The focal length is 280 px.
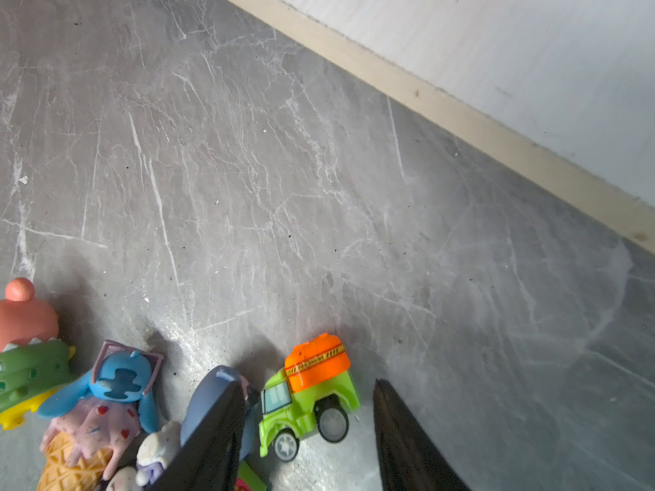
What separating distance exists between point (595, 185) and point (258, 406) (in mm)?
150

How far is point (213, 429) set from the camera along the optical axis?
7.1 cm

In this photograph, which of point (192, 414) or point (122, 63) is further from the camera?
point (122, 63)

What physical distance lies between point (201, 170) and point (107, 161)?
0.239 feet

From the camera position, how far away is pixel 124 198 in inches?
6.86

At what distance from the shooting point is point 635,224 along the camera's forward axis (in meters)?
0.09

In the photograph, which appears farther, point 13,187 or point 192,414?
point 13,187

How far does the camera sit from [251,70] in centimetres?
18.1

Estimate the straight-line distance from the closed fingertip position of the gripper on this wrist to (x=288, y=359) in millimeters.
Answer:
36

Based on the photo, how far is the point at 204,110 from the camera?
17.9 cm

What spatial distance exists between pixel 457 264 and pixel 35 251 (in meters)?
0.27

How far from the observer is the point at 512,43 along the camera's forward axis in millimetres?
97

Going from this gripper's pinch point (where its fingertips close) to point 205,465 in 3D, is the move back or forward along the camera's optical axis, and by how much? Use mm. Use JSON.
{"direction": "back", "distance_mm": 33}

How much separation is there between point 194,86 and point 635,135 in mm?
220

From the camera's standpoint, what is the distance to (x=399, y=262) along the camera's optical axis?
0.15 metres

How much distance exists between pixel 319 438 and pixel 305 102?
0.18 meters

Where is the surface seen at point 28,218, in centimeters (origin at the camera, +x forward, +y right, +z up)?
(17.9, -21.2, 1.8)

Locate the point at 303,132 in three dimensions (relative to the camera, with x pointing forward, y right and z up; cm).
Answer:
(17.0, -1.5, 6.6)

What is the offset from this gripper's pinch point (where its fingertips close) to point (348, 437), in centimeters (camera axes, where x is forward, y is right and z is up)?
(4.6, 1.8, -4.2)

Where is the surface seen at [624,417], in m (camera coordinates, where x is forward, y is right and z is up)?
(0.134, 0.131, -0.071)

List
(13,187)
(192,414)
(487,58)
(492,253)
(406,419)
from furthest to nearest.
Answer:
(13,187) → (492,253) → (192,414) → (487,58) → (406,419)

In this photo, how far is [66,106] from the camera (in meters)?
0.19

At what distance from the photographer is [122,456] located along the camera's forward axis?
0.13m

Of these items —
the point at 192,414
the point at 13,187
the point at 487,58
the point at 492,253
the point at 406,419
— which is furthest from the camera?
the point at 13,187

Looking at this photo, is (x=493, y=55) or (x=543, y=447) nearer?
(x=493, y=55)

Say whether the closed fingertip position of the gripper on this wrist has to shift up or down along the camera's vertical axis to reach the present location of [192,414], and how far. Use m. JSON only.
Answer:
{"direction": "down", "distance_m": 0.021}

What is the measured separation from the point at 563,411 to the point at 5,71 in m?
0.43
